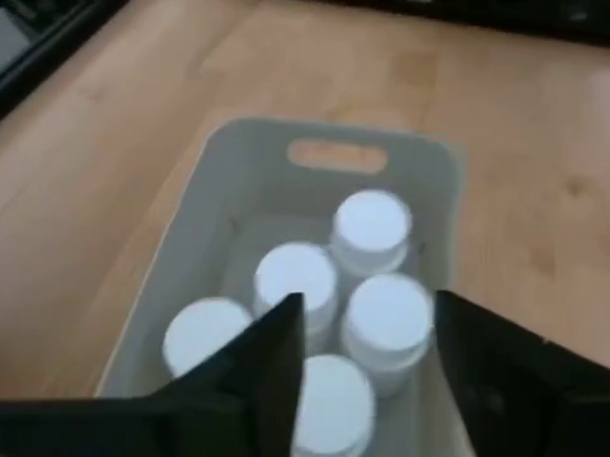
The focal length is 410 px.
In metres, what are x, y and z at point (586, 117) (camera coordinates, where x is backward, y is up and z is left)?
(-0.335, 0.095, -0.239)

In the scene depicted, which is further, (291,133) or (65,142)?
(65,142)

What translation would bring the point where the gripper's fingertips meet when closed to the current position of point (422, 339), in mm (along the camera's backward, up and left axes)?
(-51, -24, -30)

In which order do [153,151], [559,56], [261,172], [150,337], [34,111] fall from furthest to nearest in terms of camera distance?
[559,56]
[34,111]
[153,151]
[261,172]
[150,337]

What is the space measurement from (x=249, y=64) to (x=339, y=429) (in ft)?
1.089

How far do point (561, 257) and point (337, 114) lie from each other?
0.198 metres

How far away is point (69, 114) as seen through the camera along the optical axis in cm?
34.3

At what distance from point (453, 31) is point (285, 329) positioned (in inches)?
16.65

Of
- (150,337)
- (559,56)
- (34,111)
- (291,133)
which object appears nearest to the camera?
(150,337)

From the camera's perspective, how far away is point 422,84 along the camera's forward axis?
363 mm

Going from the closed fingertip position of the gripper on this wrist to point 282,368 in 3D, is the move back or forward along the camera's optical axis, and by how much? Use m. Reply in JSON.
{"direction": "back", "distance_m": 0.032}

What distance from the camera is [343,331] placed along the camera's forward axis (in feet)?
0.571

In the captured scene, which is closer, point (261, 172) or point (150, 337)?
point (150, 337)

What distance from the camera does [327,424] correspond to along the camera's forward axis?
141mm

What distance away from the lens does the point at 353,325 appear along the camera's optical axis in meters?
0.164

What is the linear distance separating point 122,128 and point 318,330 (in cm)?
24.9

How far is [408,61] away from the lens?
381 millimetres

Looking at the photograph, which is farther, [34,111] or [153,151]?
[34,111]

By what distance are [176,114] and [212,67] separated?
67 millimetres

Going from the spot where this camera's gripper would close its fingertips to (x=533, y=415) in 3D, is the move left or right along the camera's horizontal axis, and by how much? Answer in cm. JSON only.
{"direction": "right", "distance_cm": 1.9}

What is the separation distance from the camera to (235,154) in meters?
0.240

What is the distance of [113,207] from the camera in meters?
0.290

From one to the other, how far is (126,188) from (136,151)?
0.036 metres

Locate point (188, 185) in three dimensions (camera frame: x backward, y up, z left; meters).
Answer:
(-0.208, 0.021, 0.057)

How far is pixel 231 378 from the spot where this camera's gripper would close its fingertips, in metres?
0.054

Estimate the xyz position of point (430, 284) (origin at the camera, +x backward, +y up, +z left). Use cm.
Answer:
(-21.4, -3.0, -6.6)

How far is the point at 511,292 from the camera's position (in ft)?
0.809
